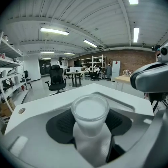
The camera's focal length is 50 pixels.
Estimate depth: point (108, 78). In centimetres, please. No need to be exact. Approximately 279 centimetres.
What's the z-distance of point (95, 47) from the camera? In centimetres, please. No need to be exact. That's 216 centimetres.
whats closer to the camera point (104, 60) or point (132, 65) Looks like point (132, 65).
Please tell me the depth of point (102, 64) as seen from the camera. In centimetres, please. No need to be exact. The camera is 262 centimetres from point (102, 64).
